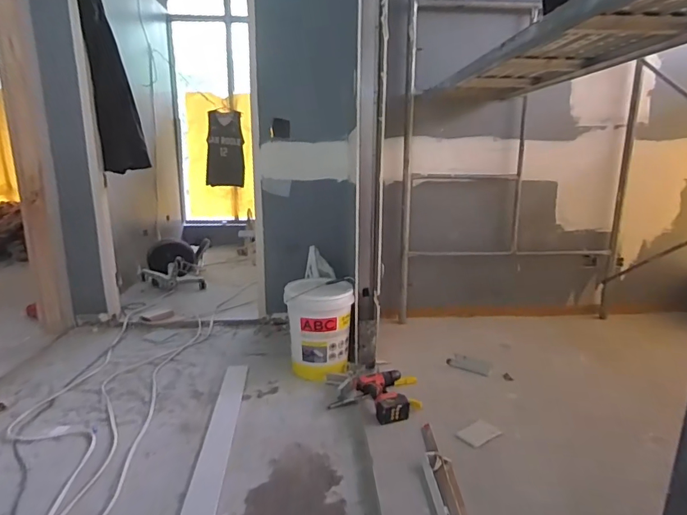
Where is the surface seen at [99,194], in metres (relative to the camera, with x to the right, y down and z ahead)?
(-1.270, -0.325, 2.252)

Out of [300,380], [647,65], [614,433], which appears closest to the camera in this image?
[614,433]

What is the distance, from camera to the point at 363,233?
186.8cm

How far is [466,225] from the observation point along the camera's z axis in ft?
7.453

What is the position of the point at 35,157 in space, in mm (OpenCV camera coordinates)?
(-1456, -473, 2046)

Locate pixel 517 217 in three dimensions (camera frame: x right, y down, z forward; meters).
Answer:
(0.915, -0.208, 2.275)

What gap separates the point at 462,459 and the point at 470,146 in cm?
150.6

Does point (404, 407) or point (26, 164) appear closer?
point (404, 407)

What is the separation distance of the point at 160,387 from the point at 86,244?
0.975 m

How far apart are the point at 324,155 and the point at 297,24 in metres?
0.624

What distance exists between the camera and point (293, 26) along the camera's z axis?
6.839 ft

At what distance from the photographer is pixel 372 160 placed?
1818 mm

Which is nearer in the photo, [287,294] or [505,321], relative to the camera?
[287,294]

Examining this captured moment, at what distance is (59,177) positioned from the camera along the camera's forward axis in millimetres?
2149

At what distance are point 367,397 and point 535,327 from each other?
103.6cm

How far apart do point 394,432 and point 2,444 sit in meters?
1.313

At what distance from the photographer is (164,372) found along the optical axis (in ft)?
6.143

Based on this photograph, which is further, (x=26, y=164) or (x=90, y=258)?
(x=90, y=258)

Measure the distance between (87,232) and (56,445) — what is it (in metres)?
1.184

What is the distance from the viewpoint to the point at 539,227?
234.0 centimetres

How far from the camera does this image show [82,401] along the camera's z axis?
168.9 cm

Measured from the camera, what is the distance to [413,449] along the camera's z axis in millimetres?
1336

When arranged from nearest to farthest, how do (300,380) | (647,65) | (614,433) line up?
(614,433), (300,380), (647,65)
